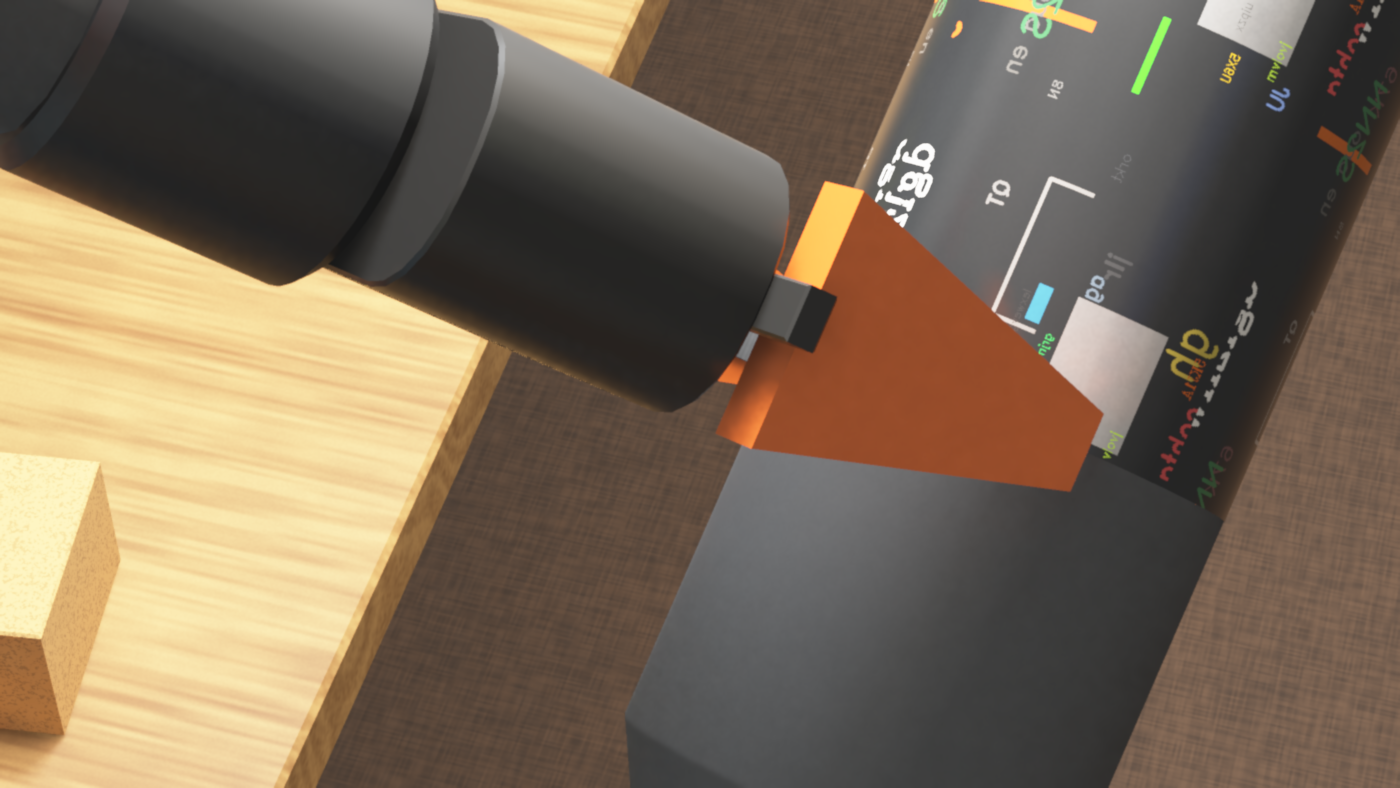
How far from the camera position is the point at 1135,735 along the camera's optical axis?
1.89m

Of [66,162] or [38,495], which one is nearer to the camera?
[66,162]

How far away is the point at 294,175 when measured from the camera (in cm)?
52.6

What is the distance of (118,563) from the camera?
37.48 inches

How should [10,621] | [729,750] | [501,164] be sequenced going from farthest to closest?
[10,621] → [729,750] → [501,164]

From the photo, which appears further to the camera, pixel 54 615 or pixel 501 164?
pixel 54 615

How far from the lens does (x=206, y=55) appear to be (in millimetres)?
514

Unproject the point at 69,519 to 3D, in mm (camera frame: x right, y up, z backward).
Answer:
(-172, -34, -907)

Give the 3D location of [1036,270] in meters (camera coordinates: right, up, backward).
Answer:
(0.059, 0.022, -0.578)

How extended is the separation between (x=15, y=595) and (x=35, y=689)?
0.091 feet

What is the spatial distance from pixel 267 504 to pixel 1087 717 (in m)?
0.43

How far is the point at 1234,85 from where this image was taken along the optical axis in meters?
0.58

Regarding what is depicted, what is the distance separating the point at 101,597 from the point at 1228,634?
111.1 cm

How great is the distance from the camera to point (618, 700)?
6.255 ft

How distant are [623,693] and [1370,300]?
56.5cm

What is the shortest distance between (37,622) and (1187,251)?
410 millimetres

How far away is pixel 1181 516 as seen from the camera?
1.939ft

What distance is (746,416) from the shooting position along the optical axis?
538 millimetres

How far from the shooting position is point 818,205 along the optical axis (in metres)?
0.55

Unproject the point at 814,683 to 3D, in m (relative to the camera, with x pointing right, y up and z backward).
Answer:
(0.020, -0.051, -0.579)

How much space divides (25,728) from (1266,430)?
1.25 meters

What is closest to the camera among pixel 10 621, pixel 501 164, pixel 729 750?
pixel 501 164
